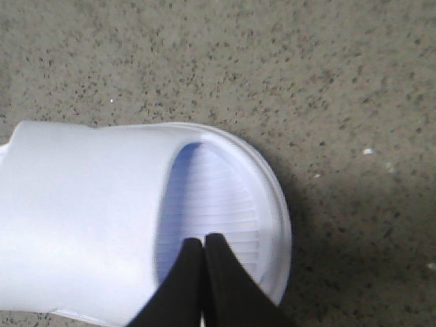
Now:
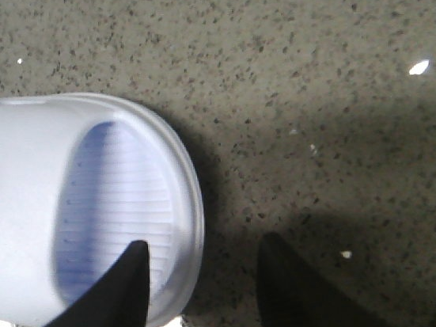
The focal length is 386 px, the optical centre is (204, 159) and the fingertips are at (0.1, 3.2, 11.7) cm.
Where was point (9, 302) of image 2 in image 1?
[113, 295]
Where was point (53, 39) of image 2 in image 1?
[141, 82]
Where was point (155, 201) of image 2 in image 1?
[242, 212]
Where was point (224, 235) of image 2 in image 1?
[305, 249]
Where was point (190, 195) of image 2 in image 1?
[276, 203]
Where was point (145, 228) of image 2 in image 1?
[233, 237]
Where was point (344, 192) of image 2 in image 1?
[424, 207]
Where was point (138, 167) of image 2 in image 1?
[223, 182]
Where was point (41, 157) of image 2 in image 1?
[144, 169]
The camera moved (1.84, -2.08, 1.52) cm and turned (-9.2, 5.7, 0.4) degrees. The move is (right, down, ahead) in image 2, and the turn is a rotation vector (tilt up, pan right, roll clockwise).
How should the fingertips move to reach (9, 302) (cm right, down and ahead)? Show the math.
Match in image 1: (113, 295)
Lens distortion: small
Without the rotation = (113, 295) rotated by (9.2, -5.7, -0.4) degrees = (77, 232)
Disparity in y = 232 - 302 = -70 px
Pixels from centre = 232 - 159 = 73 px
Depth = (focal length × move down - pixels from centre × move ahead) / disparity = (386 × (-2.08) - 73 × 1.52) / (-70) = (-802.88 - 110.96) / (-70) = -913.84 / (-70) = 13.1 cm
Right of the camera = (x - centre x) × depth / focal length = (9 - 204) × 13.1 / 386 = -6.6 cm
Down from the camera = (y - centre y) × depth / focal length = (302 - 159) × 13.1 / 386 = 4.9 cm
From the fingertips = (right, down, depth) - fingertips = (-6.6, 4.9, 13.1) - (0.1, 3.2, 11.7) = (-6.7, 1.7, 1.4) cm
Would the fingertips close on that exact spot? no
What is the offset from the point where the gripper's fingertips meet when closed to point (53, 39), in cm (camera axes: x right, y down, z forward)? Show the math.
Match in image 1: (141, 82)
Lens distortion: small
Without the rotation = (141, 82) rotated by (9.2, -5.7, -0.4) degrees = (96, 13)
Disparity in x = 96 - 53 = 43 px
Pixels from centre = 96 - 204 = -108 px
Depth = (focal length × move right - pixels from centre × move ahead) / disparity = (386 × 1.84 - (-108) × 1.52) / 43 = (710.24 - (-164.16)) / 43 = 874.4 / 43 = 20.3 cm
Right of the camera = (x - centre x) × depth / focal length = (53 - 204) × 20.3 / 386 = -7.9 cm
Down from the camera = (y - centre y) × depth / focal length = (39 - 159) × 20.3 / 386 = -6.3 cm
From the fingertips = (right, down, depth) - fingertips = (-7.9, -6.3, 20.3) - (0.1, 3.2, 11.7) = (-8.0, -9.5, 8.6) cm
Would the fingertips close on that exact spot? no
